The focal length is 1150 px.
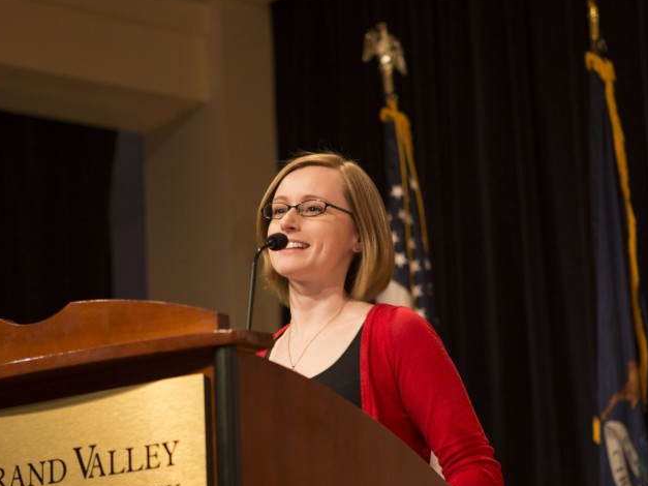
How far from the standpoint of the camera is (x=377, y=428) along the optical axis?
1354mm

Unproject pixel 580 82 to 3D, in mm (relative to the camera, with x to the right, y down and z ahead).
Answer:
(1003, -629, 4478)

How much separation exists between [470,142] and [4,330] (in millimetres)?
3735

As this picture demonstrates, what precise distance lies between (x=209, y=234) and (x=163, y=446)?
15.2 feet

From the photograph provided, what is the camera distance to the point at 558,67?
15.1ft

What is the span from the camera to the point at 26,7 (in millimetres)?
5293

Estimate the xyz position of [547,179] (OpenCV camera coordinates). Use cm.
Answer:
(90, -26, 462)

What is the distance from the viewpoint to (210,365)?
1153 mm

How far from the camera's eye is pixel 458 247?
15.9ft

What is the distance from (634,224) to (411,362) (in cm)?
239

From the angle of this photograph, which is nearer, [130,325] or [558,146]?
[130,325]

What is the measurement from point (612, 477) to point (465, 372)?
102 cm

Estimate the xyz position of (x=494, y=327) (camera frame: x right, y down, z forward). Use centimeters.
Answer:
(69, 34, 461)

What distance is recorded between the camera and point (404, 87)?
17.3 feet

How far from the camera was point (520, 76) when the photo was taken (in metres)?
4.70

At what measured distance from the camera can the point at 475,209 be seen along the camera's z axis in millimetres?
4837

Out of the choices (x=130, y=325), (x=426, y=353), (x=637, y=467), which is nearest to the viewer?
(x=130, y=325)

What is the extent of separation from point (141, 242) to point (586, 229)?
222 inches

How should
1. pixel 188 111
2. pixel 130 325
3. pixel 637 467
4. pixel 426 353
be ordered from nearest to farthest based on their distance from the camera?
pixel 130 325 < pixel 426 353 < pixel 637 467 < pixel 188 111

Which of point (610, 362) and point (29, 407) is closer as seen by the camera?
point (29, 407)

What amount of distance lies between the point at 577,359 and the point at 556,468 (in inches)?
16.6

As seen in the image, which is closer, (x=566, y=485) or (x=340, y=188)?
(x=340, y=188)

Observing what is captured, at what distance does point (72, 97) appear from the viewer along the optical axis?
18.4ft
